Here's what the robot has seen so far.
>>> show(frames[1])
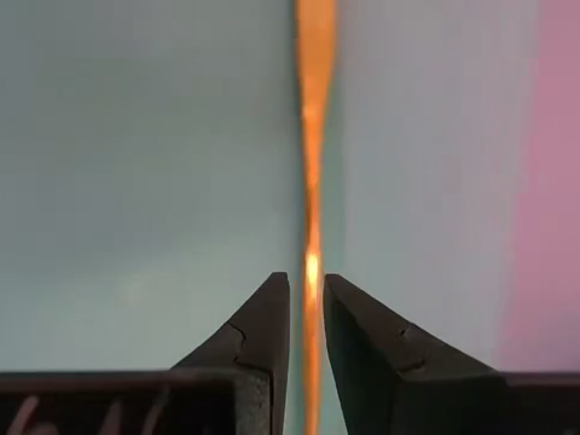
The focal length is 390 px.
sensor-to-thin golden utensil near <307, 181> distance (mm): 149
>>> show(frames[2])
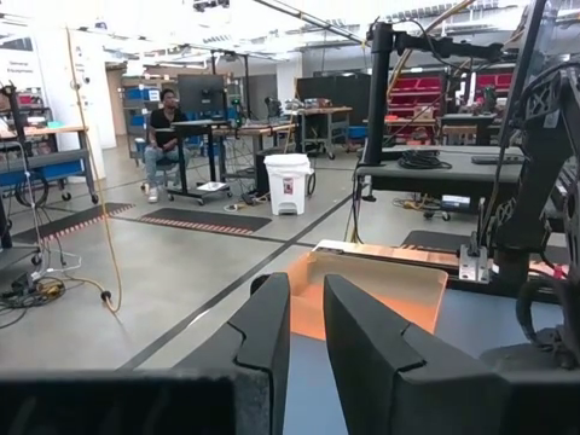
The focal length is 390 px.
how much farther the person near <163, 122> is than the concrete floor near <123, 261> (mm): 1324
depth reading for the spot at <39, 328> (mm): 2203
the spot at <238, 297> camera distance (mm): 2488
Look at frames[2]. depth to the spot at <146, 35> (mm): 5443
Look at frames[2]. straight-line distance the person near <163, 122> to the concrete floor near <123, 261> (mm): 1963
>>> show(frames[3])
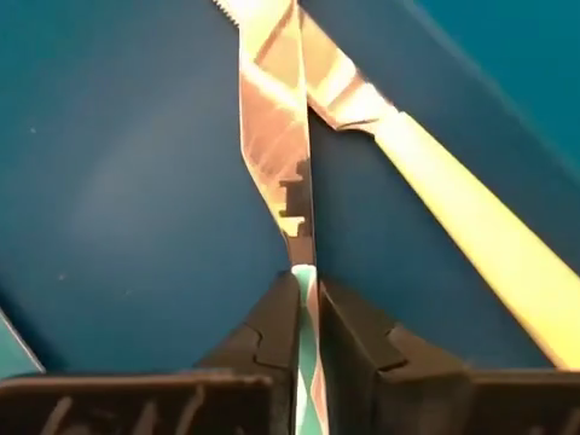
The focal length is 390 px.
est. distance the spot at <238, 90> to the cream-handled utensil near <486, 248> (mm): 75
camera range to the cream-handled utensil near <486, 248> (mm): 100
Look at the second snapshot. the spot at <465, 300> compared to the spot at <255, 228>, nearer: spot at <465, 300>
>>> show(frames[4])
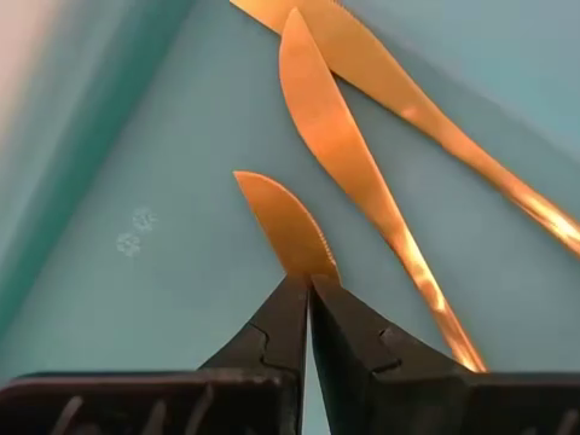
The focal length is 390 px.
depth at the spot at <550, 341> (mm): 111
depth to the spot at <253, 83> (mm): 112
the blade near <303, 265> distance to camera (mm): 115
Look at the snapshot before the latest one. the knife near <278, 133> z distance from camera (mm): 103
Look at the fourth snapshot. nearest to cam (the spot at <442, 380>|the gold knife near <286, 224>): spot at <442, 380>
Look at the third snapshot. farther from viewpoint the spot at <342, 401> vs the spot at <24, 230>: spot at <24, 230>
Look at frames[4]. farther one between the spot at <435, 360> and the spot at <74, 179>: spot at <74, 179>
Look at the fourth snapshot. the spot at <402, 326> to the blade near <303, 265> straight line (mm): 34
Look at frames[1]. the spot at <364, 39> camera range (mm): 144
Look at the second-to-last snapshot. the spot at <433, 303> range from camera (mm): 103
